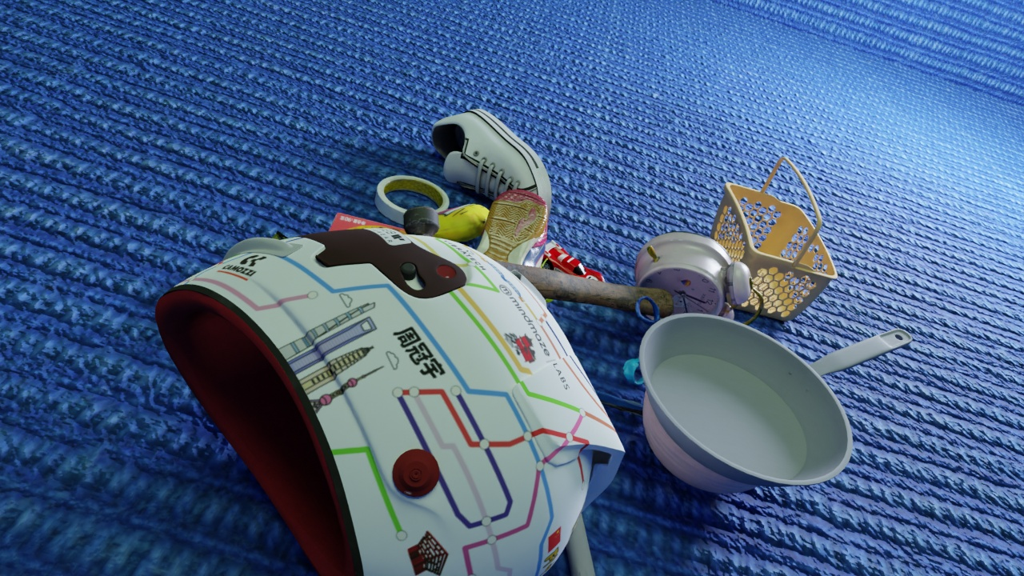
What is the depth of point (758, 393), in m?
0.677
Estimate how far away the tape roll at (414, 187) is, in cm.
94.3
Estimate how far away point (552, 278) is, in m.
0.739
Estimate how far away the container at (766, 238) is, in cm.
98.4
